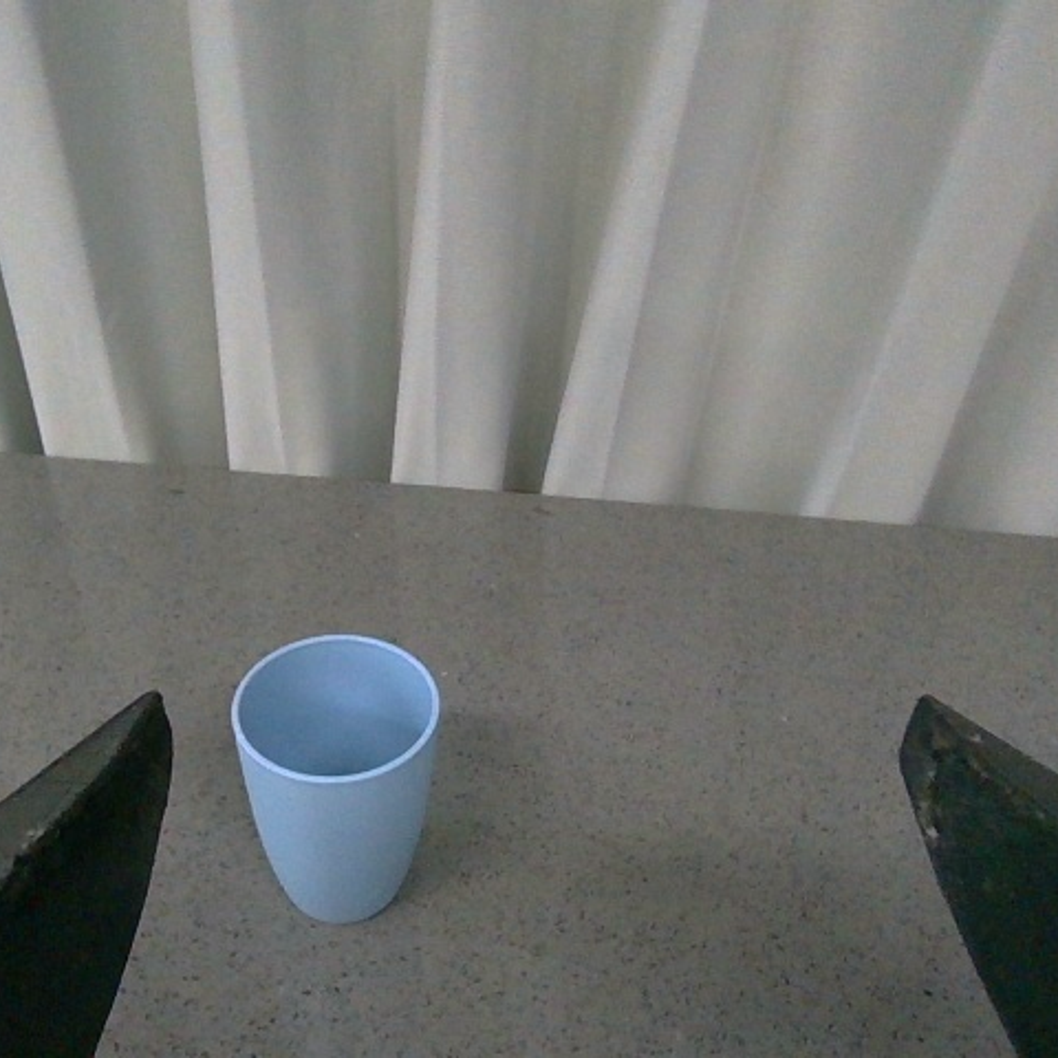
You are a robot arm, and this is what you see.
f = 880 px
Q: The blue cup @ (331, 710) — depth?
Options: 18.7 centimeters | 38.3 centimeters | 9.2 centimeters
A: 38.3 centimeters
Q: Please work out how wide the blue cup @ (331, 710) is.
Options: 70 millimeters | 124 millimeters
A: 70 millimeters
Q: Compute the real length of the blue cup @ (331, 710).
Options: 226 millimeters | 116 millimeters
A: 116 millimeters
